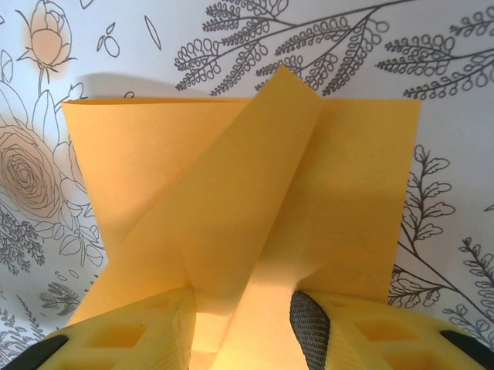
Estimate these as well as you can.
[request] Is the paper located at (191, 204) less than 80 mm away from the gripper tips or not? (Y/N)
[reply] Y
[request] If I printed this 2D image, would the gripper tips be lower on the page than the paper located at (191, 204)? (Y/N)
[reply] Y
